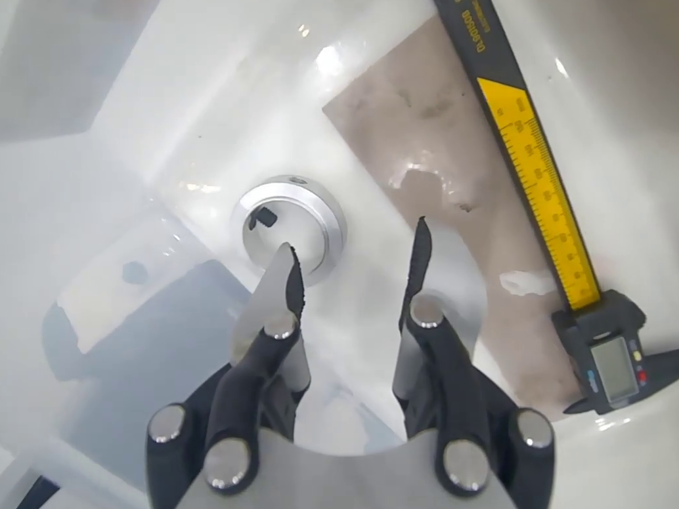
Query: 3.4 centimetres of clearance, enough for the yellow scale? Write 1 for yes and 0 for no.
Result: 1
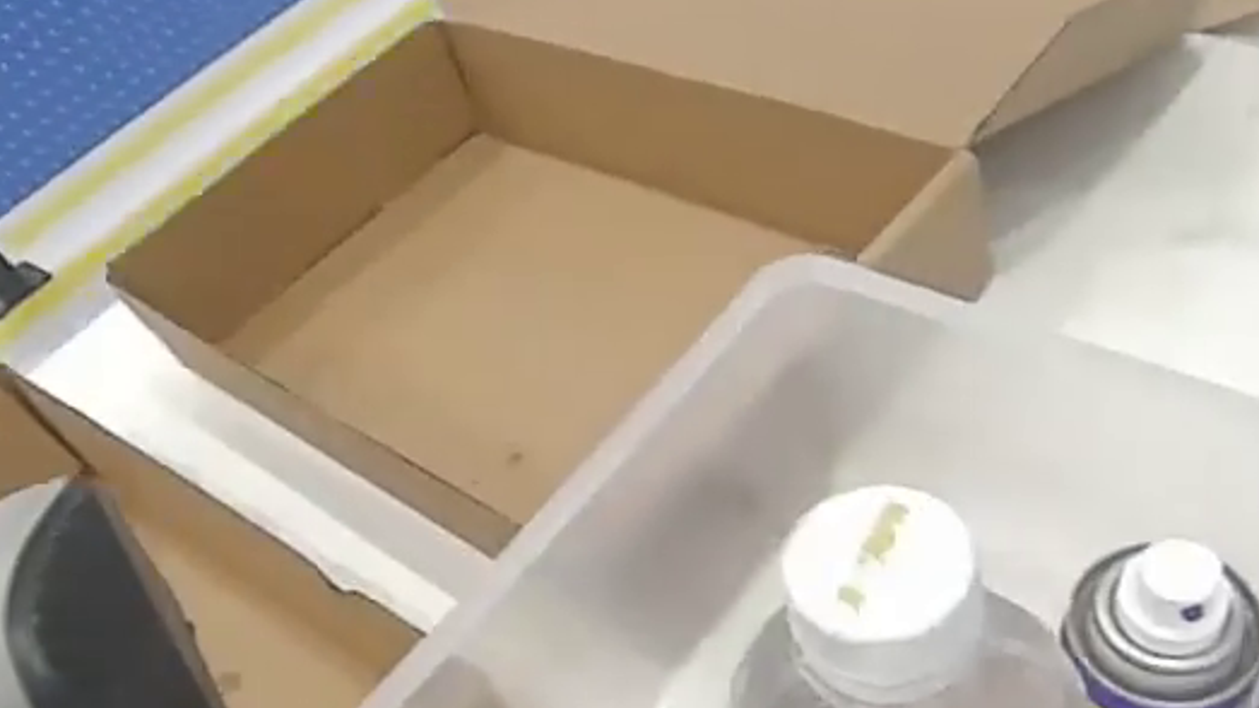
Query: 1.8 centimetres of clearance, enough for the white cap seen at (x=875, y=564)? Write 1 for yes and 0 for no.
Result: 0
